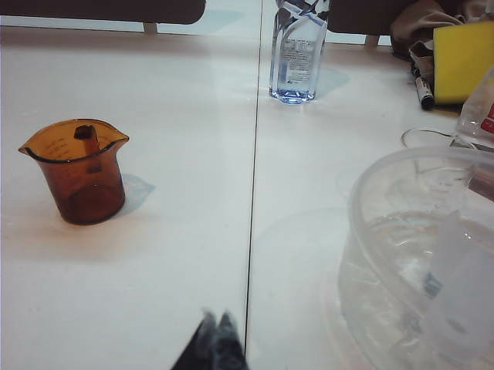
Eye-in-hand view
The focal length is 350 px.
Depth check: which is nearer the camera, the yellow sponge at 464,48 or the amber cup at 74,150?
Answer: amber cup
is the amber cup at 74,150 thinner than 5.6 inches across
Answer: yes
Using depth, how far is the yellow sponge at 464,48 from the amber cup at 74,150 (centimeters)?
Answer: 45.5
